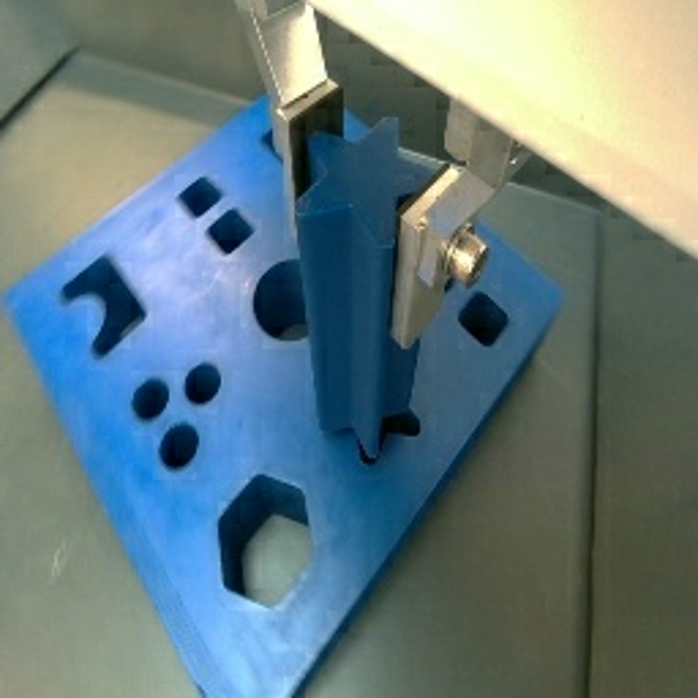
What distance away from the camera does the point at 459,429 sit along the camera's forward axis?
0.20 meters

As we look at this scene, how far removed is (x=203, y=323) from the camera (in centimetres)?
23.2

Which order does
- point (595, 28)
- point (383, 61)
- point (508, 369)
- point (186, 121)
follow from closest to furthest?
point (595, 28), point (508, 369), point (383, 61), point (186, 121)

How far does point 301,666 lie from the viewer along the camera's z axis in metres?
0.17

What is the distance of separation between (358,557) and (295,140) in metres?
0.13

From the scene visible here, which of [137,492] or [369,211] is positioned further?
[137,492]

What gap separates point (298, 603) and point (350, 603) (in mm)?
21

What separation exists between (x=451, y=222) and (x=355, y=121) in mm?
222

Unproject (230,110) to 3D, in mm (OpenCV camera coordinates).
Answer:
(-101, -163, 385)

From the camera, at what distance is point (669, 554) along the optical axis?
0.20 meters

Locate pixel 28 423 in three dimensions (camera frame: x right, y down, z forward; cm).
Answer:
(-19.6, 3.5, 26.4)

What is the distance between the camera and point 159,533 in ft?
0.61

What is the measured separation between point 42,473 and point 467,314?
0.26 m

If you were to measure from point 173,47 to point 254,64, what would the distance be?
0.09 meters

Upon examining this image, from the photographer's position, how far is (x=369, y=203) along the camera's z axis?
0.381ft

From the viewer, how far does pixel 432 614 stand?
0.22m

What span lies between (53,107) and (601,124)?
0.47 metres

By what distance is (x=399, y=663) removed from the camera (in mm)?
209

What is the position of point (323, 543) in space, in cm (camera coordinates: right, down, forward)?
(-0.8, 6.4, 18.4)

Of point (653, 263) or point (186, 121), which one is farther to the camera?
point (186, 121)

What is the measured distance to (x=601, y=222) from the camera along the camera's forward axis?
1.054 feet

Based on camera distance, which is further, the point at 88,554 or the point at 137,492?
the point at 88,554

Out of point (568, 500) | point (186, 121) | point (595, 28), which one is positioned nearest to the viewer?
point (595, 28)
